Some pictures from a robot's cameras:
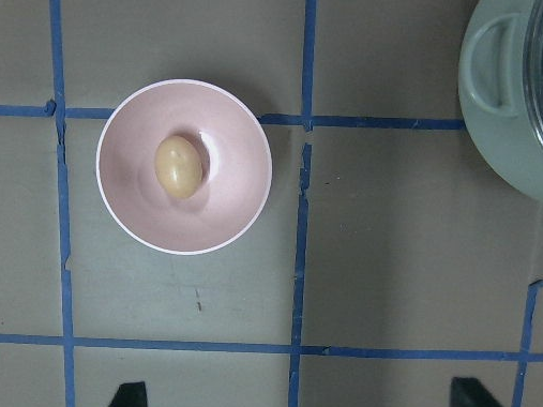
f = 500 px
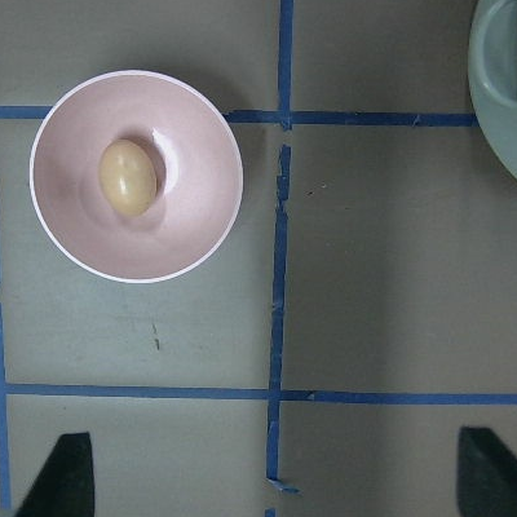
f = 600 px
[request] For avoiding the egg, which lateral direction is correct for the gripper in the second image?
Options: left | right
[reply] right
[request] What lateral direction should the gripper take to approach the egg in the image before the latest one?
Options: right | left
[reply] left
